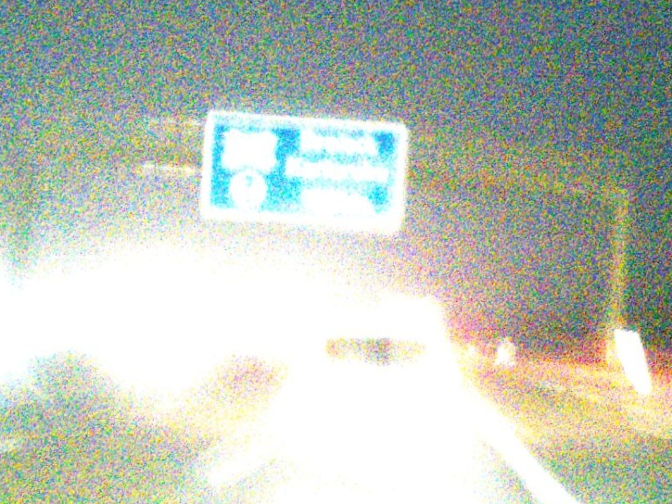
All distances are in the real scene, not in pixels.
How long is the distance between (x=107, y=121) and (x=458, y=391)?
111ft

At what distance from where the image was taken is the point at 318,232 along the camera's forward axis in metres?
46.2

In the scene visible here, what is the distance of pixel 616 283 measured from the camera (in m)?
45.9

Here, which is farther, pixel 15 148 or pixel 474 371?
pixel 15 148

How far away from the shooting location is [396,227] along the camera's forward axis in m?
46.0

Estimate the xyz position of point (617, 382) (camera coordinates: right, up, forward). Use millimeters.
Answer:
(6284, -2756, 32947)

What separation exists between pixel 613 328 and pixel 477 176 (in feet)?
20.1

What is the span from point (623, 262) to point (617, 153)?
3.25 m

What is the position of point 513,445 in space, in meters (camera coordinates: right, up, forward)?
(2.85, -2.96, 23.78)

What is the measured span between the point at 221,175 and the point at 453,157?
7.17 metres

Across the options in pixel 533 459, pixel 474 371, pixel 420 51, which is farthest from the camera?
pixel 420 51

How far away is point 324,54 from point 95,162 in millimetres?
7701

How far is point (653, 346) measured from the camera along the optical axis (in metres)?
32.8

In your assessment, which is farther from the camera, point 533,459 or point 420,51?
point 420,51

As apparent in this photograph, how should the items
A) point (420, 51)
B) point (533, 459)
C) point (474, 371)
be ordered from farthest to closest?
point (420, 51) > point (533, 459) > point (474, 371)

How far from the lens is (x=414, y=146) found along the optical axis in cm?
4617

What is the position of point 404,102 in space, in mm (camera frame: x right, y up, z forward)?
(2132, 4382, 46238)

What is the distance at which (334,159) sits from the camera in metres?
46.2

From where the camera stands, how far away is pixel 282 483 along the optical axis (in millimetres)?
14526

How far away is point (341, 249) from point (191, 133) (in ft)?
18.6

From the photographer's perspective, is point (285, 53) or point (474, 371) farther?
point (285, 53)

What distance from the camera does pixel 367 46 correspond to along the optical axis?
4588cm

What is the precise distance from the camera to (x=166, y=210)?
4632cm
